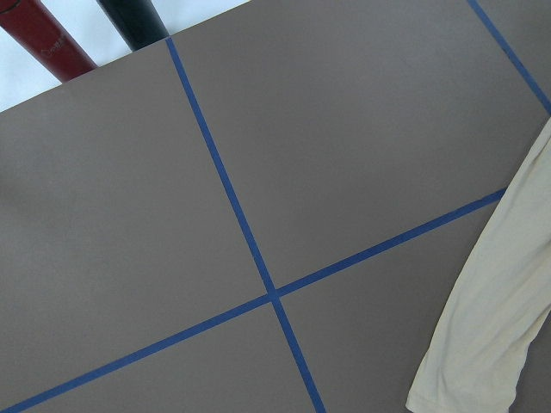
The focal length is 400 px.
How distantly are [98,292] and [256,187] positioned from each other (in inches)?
9.21

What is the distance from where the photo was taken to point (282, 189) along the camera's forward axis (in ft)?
1.645

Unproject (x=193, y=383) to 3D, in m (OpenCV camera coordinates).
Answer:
(-0.093, 0.197, 0.453)

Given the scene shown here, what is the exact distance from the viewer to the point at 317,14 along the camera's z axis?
0.564 meters

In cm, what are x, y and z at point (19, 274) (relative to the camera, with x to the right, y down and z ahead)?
(-32.9, 8.4, 51.2)

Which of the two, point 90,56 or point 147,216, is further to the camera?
point 90,56

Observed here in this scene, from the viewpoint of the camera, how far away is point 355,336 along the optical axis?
1.464 ft

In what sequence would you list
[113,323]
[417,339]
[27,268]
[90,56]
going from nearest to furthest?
[417,339]
[113,323]
[27,268]
[90,56]

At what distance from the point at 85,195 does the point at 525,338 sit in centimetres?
54.9

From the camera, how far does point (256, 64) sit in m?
0.554

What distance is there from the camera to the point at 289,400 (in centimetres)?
43.6

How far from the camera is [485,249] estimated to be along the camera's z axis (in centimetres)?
44.7

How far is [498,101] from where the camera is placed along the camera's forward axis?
499 mm

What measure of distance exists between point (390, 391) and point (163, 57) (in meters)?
0.523

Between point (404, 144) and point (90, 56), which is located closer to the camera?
point (404, 144)

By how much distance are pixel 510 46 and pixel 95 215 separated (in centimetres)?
58.1

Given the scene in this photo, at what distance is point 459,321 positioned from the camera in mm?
431

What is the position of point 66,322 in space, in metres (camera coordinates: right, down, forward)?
(-0.255, 0.138, 0.488)

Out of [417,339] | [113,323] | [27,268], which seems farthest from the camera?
[27,268]

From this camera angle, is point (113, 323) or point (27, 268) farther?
point (27, 268)

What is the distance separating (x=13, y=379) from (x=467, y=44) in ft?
2.322

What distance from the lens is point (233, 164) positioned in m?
0.518

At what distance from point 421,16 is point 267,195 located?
32.5 cm
